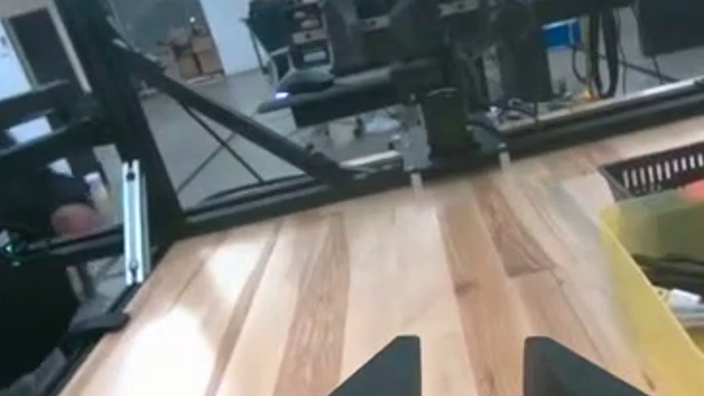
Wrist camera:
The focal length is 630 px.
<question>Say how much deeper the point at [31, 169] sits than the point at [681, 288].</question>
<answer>46.4cm</answer>
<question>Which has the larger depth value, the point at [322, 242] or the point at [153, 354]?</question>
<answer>the point at [322, 242]</answer>
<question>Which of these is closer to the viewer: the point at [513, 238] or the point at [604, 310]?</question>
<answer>the point at [604, 310]</answer>
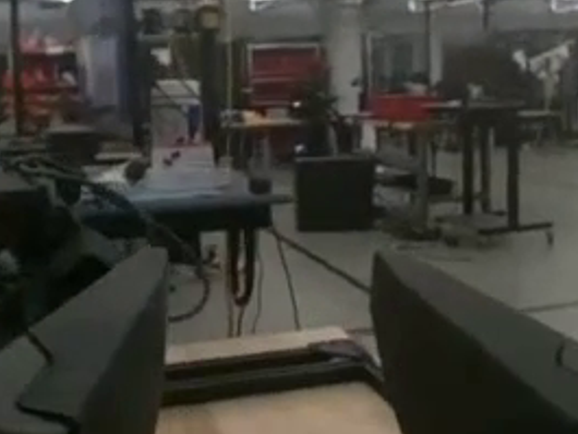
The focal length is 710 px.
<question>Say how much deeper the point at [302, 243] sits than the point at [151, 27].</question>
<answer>329.7cm</answer>
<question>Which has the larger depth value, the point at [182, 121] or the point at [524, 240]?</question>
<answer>the point at [524, 240]</answer>
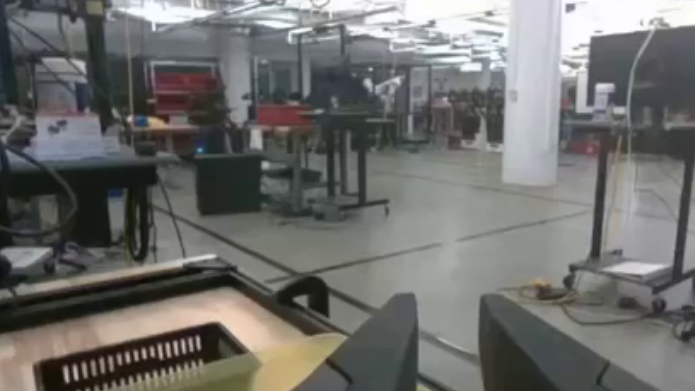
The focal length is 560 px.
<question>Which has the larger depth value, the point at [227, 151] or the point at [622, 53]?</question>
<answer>the point at [227, 151]</answer>
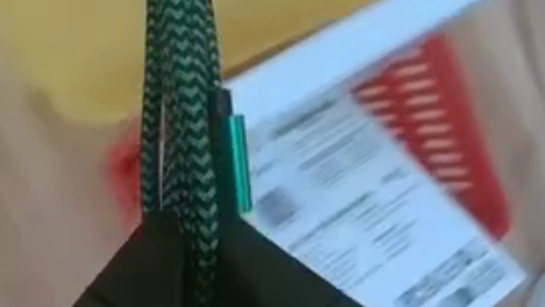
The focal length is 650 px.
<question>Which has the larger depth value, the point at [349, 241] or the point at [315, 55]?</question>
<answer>the point at [349, 241]</answer>
